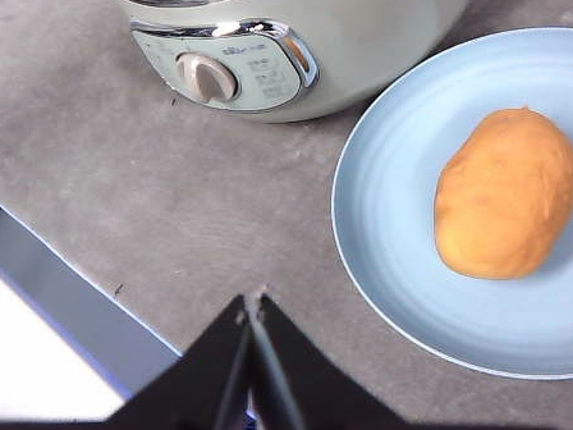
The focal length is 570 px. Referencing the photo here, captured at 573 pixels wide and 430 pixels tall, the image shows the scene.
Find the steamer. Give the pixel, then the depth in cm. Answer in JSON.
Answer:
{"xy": [344, 21], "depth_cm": 31.3}

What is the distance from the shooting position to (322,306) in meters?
0.348

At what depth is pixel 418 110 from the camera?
36.6 centimetres

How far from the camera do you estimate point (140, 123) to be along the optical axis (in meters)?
0.474

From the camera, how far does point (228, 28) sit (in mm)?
308

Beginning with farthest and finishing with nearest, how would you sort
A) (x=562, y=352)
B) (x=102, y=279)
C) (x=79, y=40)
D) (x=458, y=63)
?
(x=79, y=40), (x=102, y=279), (x=458, y=63), (x=562, y=352)

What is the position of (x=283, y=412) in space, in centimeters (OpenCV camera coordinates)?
(-0.1, 3.0, 9.0)

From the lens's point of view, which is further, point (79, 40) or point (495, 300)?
point (79, 40)

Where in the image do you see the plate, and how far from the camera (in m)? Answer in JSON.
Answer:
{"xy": [395, 214], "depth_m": 0.349}

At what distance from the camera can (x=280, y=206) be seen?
1.274 ft

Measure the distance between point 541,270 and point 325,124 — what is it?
0.167 m

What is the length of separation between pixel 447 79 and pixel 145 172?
0.765 ft

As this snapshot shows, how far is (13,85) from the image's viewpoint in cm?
56.7

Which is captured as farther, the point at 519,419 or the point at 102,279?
the point at 102,279

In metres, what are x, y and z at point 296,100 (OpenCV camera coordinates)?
(0.006, -0.070, 0.352)

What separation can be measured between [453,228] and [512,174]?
36 millimetres

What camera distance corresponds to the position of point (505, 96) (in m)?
0.355

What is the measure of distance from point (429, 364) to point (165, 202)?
0.721 feet

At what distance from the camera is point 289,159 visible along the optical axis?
402mm
